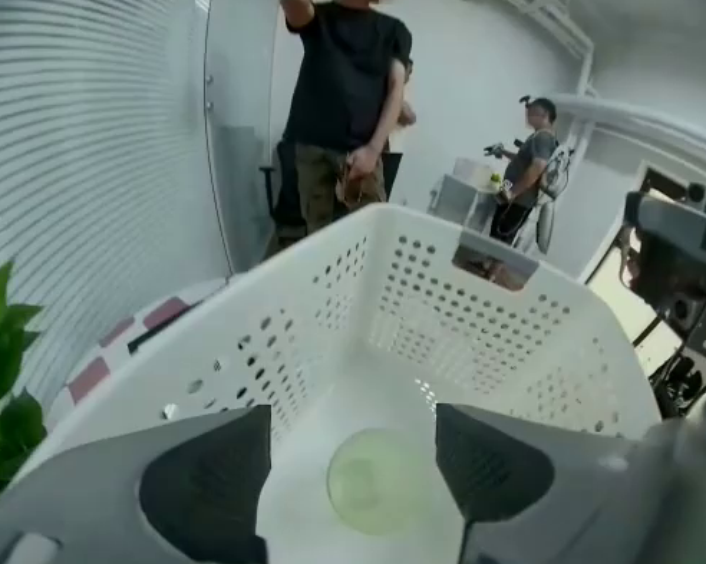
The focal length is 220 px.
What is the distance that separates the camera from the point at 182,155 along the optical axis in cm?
56.5

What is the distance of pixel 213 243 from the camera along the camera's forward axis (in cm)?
85.7

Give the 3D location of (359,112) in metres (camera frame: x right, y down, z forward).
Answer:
(0.018, -0.593, 0.663)

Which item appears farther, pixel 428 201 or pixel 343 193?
pixel 428 201

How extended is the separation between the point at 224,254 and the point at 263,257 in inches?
30.56

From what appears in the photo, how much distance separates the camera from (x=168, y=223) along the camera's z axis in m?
0.55

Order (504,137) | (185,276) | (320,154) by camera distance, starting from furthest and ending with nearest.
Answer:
1. (504,137)
2. (320,154)
3. (185,276)

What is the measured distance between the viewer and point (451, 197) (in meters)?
2.11

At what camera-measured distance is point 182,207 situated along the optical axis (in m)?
0.61

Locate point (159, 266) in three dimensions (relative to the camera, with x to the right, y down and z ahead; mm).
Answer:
(-564, -59, 520)

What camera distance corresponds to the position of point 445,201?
2214 mm

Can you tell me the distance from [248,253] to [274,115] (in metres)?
1.18

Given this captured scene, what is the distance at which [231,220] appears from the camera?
41.18 inches

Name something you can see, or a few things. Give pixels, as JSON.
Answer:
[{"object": "cup", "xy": [373, 481]}]

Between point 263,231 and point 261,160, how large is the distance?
0.56m

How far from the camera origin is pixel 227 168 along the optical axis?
0.92 m

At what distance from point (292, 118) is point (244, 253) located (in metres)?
0.84

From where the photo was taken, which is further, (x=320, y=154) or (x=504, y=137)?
(x=504, y=137)
